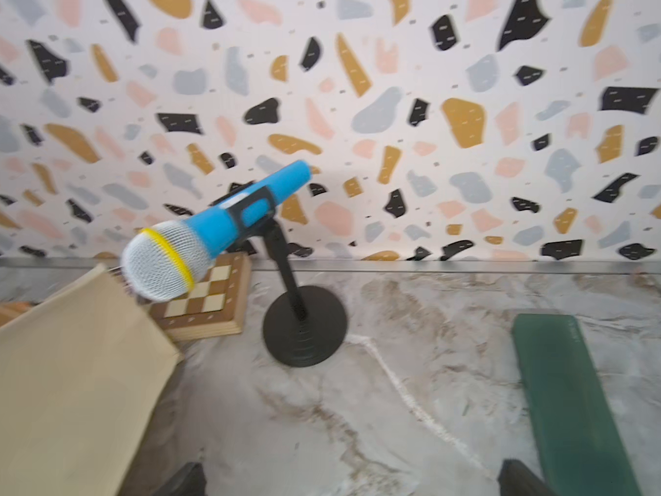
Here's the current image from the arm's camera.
### Which direction, right or left, gets the blue microphone seen at (195, 239) over to the green pencil case seen at (575, 416)?
right

### The blue microphone seen at (195, 239) is the goal: which vertical direction on screen gets the green pencil case seen at (575, 416) there?
up

### Does 0.1 m of forward motion undershoot the green pencil case seen at (575, 416), in terms of where the gripper's fingertips end up? Write 1 for yes and 0 for no.
1

